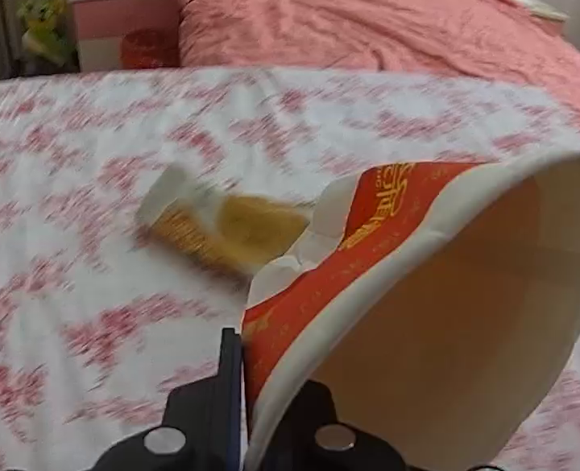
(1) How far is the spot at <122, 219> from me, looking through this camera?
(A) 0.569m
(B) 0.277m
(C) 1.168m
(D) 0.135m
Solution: B
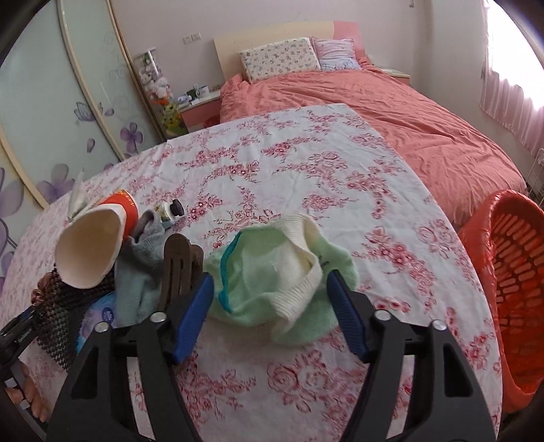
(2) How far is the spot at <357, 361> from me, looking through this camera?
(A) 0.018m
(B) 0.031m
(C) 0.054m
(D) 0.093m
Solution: D
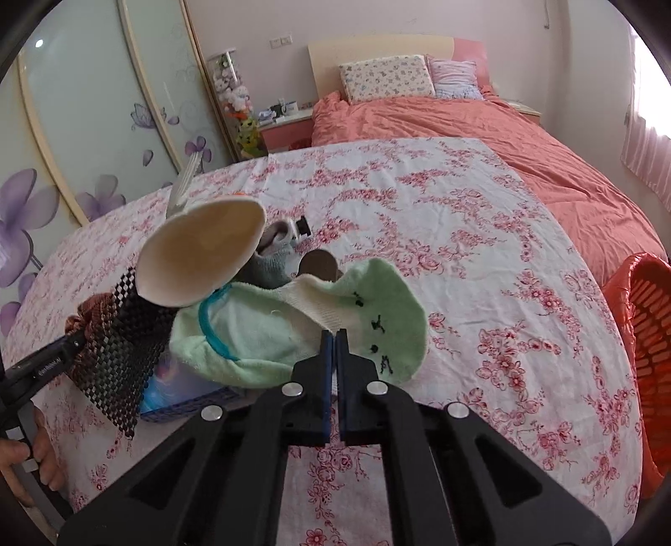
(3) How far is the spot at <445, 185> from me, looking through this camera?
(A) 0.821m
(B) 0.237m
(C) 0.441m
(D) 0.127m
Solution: B
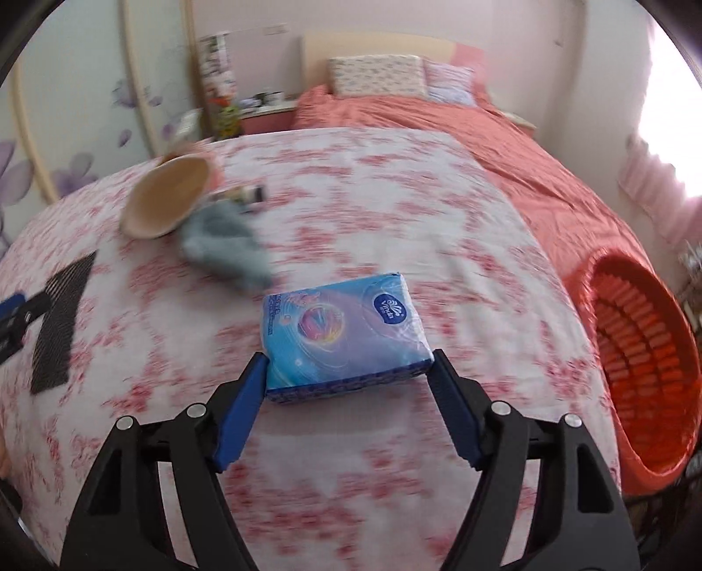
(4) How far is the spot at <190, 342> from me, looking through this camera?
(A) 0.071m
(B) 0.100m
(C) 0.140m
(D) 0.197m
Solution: C
